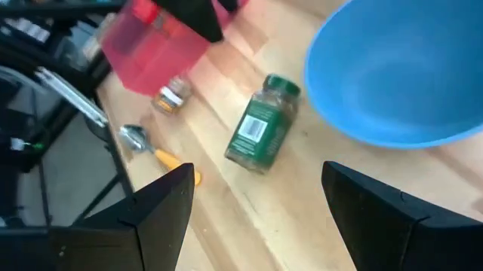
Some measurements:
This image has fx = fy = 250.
Which side of the yellow handle, left or right as the camera sees it, would you poke so that it slides farther from the spice jar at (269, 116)? right
For a person standing opposite the camera and facing it, which side of the spice jar is the yellow handle on from their point of view, right or left? right
